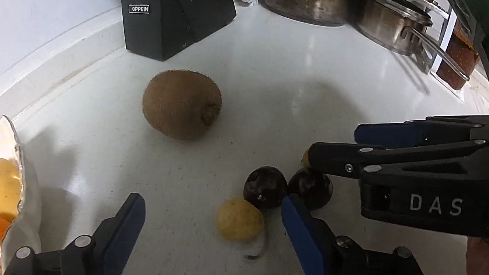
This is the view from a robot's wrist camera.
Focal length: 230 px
Which has the lower depth value, the brown kiwi at (182, 104) or the small yellow fruit at (239, 219)? small yellow fruit
I'm curious how wide the brown kiwi at (182, 104) is. [inches] Roughly is fine. Just the number. 2
Tell me the distance from the viewpoint to the shell-shaped white bowl at (18, 145). [inches] Roughly is fine. Just the number. 4
